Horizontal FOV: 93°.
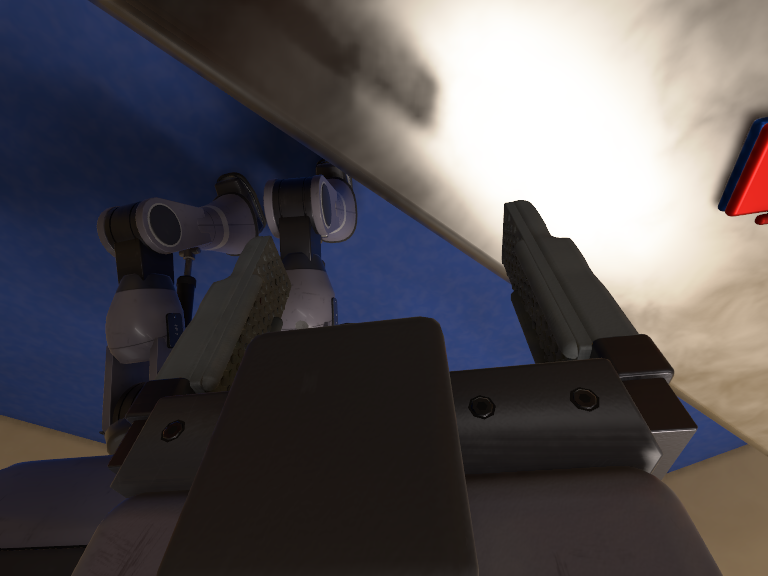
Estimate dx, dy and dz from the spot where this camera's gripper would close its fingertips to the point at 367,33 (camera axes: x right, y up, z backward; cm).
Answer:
(-1.0, 11.4, -3.3)

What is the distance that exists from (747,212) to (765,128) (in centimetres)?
5.5

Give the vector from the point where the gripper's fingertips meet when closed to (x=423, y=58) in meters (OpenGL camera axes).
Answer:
(0.019, 0.105, -0.039)

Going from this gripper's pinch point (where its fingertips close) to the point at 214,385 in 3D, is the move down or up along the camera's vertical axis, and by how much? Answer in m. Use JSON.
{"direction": "down", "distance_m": 0.044}

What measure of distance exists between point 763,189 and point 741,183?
0.045 ft

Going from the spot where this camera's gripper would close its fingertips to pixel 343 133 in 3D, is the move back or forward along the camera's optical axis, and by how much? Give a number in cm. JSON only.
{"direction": "forward", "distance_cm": 6.4}

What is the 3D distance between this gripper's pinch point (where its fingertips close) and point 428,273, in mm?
1146

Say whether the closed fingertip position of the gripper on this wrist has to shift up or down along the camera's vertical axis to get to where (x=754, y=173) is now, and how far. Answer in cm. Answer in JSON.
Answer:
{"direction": "up", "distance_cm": 5.1}

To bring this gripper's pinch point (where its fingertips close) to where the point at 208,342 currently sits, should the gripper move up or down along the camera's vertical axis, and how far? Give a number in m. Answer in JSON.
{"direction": "down", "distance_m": 0.033}

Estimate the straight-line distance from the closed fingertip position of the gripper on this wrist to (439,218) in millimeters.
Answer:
111

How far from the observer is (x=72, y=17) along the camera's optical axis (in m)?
0.837

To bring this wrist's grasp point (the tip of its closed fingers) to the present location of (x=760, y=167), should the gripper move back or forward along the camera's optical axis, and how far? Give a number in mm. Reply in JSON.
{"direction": "forward", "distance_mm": 60}

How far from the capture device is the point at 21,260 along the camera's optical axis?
4.188 ft

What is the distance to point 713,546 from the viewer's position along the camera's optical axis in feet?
6.374

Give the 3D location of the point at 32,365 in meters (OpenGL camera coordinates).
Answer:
(-1.578, -0.348, -1.648)

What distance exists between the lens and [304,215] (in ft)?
2.100

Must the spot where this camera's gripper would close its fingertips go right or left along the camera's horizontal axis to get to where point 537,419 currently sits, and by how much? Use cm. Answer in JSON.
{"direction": "right", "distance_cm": 2.5}

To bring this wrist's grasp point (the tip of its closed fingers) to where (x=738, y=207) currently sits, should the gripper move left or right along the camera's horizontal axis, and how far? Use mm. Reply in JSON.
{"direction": "right", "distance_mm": 224}

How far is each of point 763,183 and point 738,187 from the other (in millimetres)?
11

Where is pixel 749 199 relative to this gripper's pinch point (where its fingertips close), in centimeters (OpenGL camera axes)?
(22.8, 3.8, -7.3)
